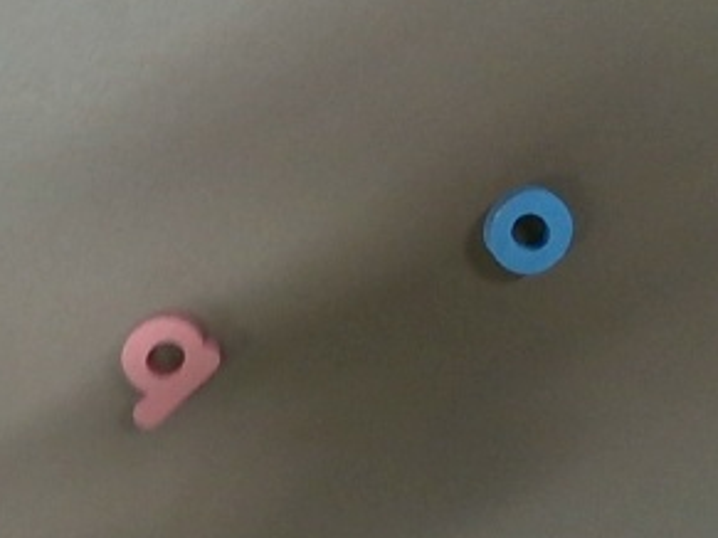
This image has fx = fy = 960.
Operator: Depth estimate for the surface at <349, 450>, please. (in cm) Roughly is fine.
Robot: Roughly 30 centimeters.
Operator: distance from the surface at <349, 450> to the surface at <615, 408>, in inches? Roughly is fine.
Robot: Roughly 3 inches.
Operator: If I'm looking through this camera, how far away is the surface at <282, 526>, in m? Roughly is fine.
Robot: About 0.30 meters.
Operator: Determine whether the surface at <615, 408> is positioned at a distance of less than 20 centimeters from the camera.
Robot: No
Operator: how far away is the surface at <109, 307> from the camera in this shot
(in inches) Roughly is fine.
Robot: I'd estimate 11 inches.
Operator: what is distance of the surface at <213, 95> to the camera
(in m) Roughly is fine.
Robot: I'd say 0.26 meters.
